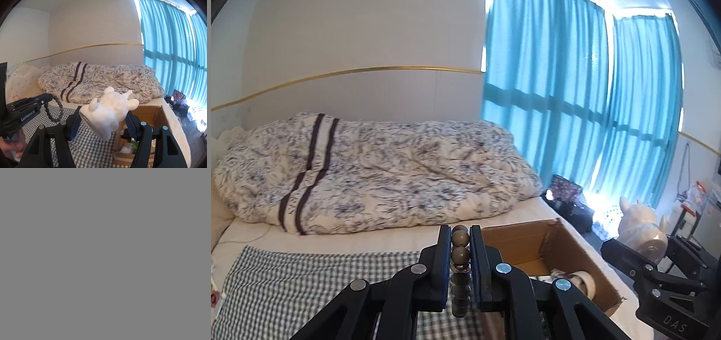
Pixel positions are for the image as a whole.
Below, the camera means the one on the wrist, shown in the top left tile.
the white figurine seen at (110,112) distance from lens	0.087 meters
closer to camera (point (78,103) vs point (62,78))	point (78,103)
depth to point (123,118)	0.097 meters
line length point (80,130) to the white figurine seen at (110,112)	0.462 meters
